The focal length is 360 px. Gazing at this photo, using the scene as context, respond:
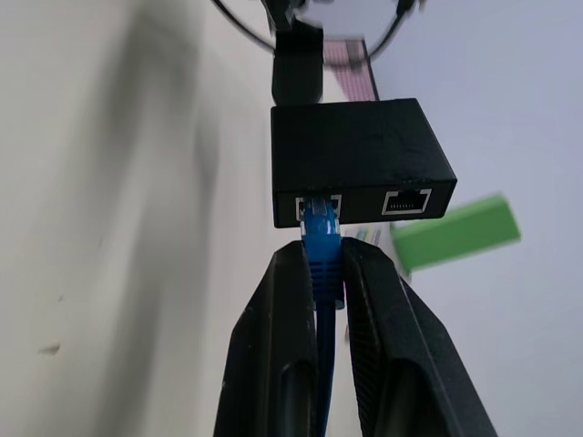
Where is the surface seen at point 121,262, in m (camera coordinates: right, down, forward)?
(-0.078, 0.021, 0.170)

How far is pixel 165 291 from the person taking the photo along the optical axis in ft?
0.616

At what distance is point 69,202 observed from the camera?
15.6 cm

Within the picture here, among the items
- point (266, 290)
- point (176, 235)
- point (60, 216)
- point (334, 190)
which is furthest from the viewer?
point (176, 235)

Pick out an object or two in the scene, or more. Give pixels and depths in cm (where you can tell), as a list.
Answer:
- box (360, 160): 11.9 cm
- blue Ethernet cable (322, 238)

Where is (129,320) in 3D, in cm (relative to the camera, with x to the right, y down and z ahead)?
(-7.2, 4.7, 16.4)

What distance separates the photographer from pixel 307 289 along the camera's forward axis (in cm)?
7.2

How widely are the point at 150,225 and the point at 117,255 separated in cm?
2.9

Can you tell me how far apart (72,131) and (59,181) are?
2.8 cm

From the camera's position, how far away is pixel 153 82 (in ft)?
0.752

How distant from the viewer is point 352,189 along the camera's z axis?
113 mm

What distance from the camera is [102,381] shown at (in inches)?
5.66

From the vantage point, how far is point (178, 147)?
0.761 feet

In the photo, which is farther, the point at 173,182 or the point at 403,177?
the point at 173,182

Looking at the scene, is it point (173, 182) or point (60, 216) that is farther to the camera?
point (173, 182)

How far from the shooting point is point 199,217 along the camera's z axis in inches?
9.12

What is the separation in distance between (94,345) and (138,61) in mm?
169

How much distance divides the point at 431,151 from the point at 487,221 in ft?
1.634
